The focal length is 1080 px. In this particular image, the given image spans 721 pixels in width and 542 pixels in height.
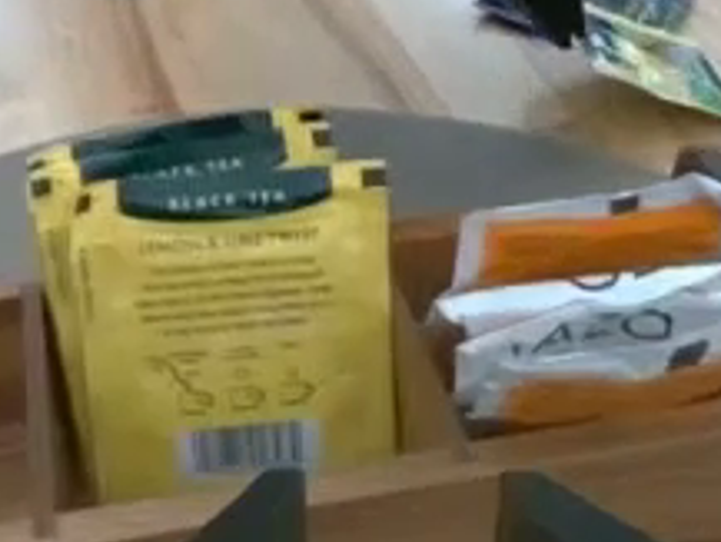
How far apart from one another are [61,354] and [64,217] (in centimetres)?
2.9

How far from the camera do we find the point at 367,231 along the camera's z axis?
22.7cm

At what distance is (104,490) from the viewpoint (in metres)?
0.222

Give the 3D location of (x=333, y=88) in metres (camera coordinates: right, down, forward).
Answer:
(-0.010, -0.067, 0.404)

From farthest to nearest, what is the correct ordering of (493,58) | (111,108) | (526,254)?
1. (493,58)
2. (111,108)
3. (526,254)

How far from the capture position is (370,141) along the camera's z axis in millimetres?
373

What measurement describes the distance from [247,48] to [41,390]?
242 millimetres

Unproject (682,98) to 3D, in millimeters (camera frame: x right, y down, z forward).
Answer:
(115, -61, 394)

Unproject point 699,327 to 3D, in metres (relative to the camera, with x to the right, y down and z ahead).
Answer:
(0.057, 0.010, 0.186)

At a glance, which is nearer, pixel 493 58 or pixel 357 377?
pixel 357 377

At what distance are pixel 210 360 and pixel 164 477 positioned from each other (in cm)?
2.6

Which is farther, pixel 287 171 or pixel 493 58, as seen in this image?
pixel 493 58

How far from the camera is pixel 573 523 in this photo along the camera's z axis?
3.59 inches

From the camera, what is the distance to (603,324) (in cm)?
19.1

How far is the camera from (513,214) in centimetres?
21.6

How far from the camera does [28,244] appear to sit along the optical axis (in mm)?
324

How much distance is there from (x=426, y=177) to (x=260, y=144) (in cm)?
13.3

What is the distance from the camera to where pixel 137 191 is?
0.220 meters

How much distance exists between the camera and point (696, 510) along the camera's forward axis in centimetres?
22.1

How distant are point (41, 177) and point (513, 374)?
0.349 feet

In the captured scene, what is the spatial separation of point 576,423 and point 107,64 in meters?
0.271

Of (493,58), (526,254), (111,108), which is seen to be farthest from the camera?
(493,58)
